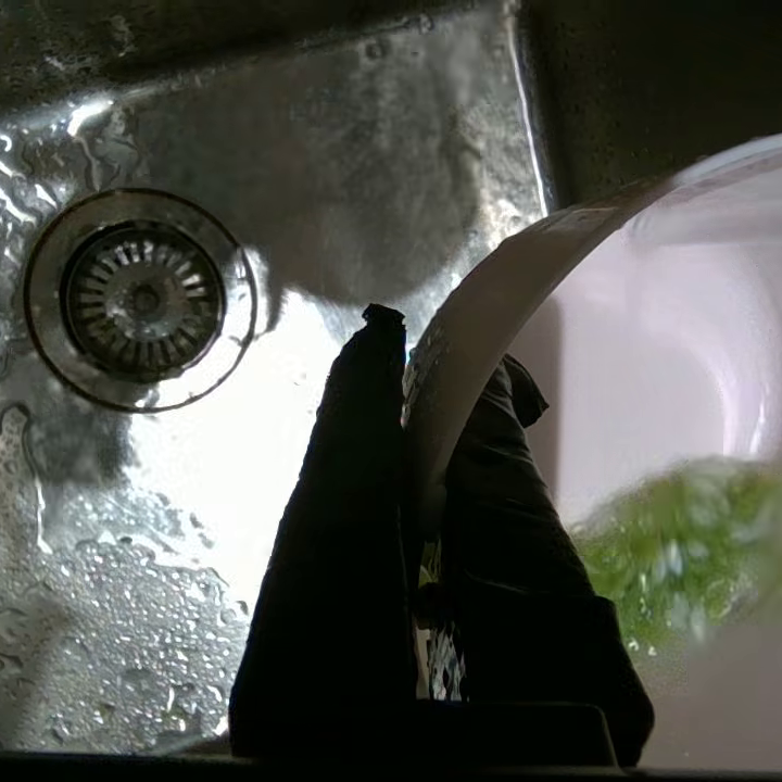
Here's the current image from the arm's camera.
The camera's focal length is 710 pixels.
Q1. Estimate the drain strainer at pixel column 140, row 280's real width, not how big it looks in the image. Measure in millimetres.
A1. Around 117 millimeters, I'd say.

Q2. Find the depth of the drain strainer at pixel column 140, row 280. Measure in millimetres.
A2. Its depth is about 371 millimeters.

